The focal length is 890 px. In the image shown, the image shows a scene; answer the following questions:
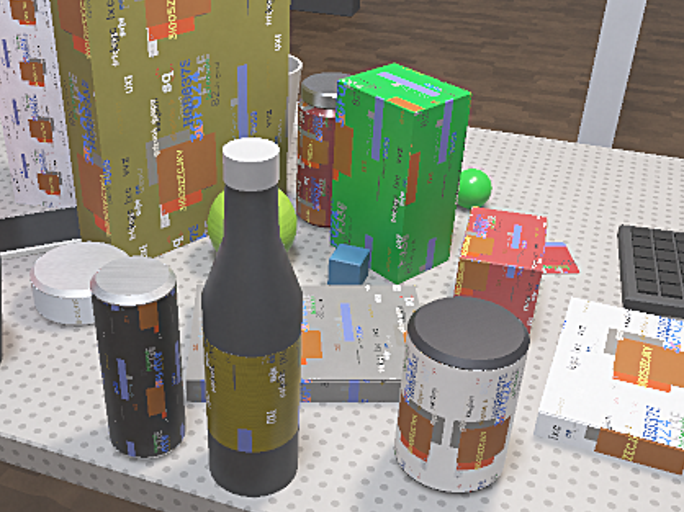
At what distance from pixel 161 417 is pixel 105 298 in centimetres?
9.8

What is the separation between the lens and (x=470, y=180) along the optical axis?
0.894m

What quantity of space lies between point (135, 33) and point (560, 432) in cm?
43.8

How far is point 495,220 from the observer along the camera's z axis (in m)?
0.746

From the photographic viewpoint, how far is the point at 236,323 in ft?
1.634

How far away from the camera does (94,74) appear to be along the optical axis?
2.262 ft

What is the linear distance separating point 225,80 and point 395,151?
16.9 centimetres

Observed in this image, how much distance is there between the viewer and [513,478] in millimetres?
599

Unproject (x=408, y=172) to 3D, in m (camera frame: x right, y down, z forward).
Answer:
(0.053, -0.067, 0.734)

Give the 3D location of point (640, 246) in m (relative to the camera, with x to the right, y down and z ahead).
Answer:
(0.268, -0.008, 0.836)

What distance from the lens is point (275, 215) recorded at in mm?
489

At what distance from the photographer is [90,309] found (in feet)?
2.320

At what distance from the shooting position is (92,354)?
27.04 inches
